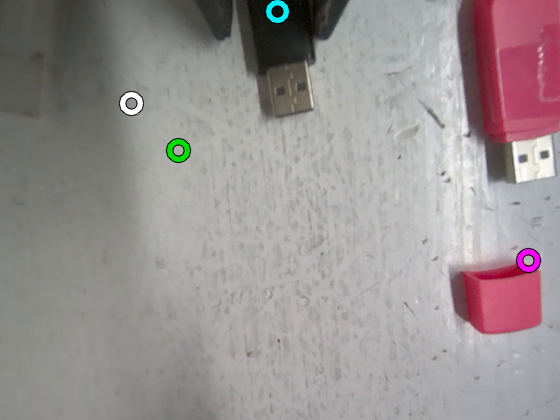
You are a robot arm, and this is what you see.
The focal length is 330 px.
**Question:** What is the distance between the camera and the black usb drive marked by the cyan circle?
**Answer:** Approx. 92 millimeters.

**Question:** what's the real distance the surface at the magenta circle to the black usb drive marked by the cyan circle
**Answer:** Approx. 104 millimeters.

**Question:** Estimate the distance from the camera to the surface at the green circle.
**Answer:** Approx. 103 millimeters.

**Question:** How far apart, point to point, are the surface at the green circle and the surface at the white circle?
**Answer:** Approx. 20 millimeters.

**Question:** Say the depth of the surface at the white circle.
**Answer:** Approx. 102 millimeters.

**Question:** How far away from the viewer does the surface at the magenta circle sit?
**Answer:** Approx. 105 millimeters.

